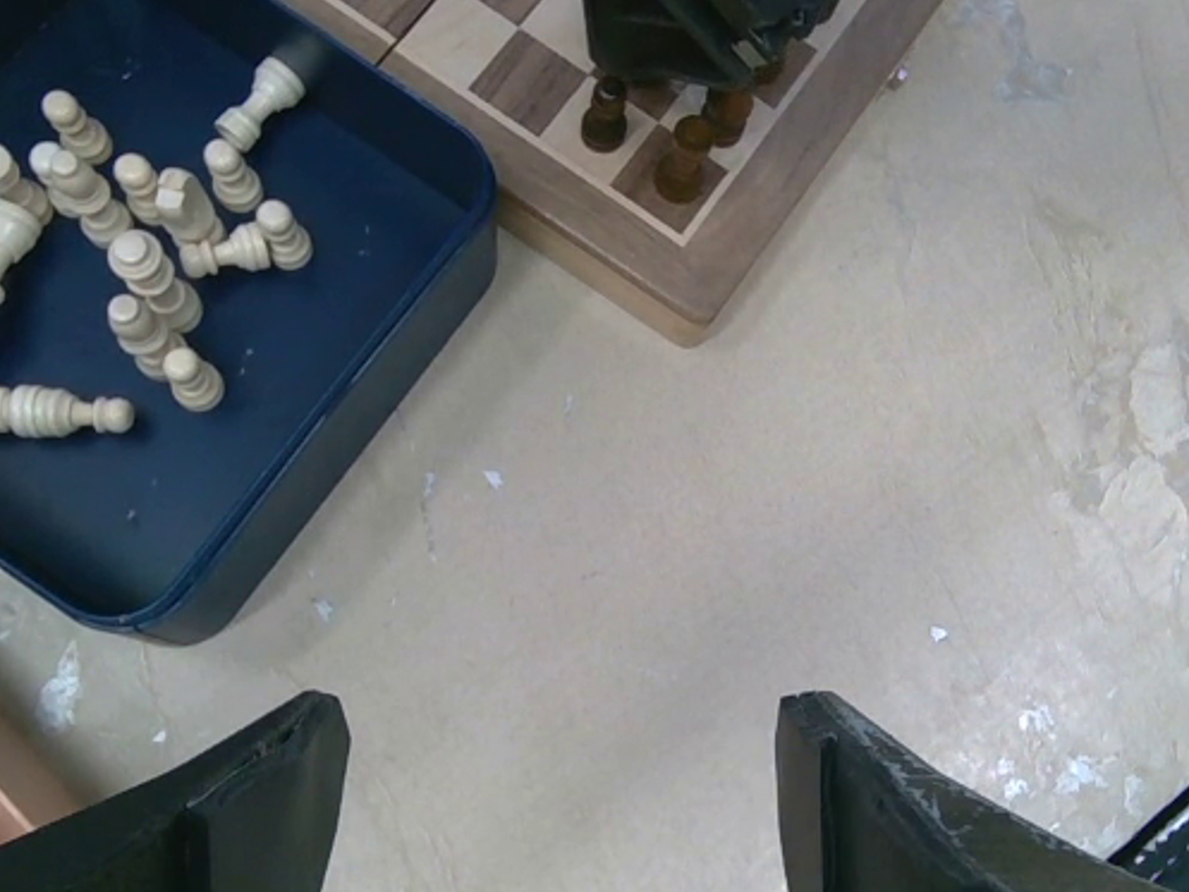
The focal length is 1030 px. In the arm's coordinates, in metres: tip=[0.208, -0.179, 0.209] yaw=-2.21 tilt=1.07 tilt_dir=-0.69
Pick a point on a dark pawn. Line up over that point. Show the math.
Dark pawn: pixel (678, 173)
Spot straight below the gripper: (539, 753)
Error right in the picture ~ 0.041 m
Error up in the picture ~ 0.191 m
Picture right, in the arm's axes = (cos(yaw), sin(yaw)) = (cos(-2.21), sin(-2.21)) = (-0.597, -0.803)
Picture up, in the arm's axes = (-sin(yaw), cos(yaw)) = (0.803, -0.597)
Move = error right * picture right + error up * picture up = 0.041 * (-0.597, -0.803) + 0.191 * (0.803, -0.597) = (0.129, -0.147) m
Target = tip + move = (0.208, -0.179) + (0.129, -0.147) = (0.337, -0.326) m
Distance to move = sqrt(0.129**2 + (-0.147)**2) = 0.196 m
Lined up before moving (within 0.02 m)? 0.196 >= 0.02, so no
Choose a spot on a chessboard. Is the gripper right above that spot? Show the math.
Chessboard: pixel (467, 22)
Spot straight below the gripper: (539, 753)
Error right in the picture ~ -0.033 m
Error up in the picture ~ 0.247 m
Picture right, in the arm's axes = (cos(yaw), sin(yaw)) = (cos(-2.21), sin(-2.21)) = (-0.597, -0.803)
Picture up, in the arm's axes = (-sin(yaw), cos(yaw)) = (0.803, -0.597)
Move = error right * picture right + error up * picture up = -0.033 * (-0.597, -0.803) + 0.247 * (0.803, -0.597) = (0.218, -0.121) m
Target = tip + move = (0.208, -0.179) + (0.218, -0.121) = (0.426, -0.300) m
Distance to move = sqrt(0.218**2 + (-0.121)**2) = 0.249 m
Lined up (within 0.02 m)? 0.249 >= 0.02, so no
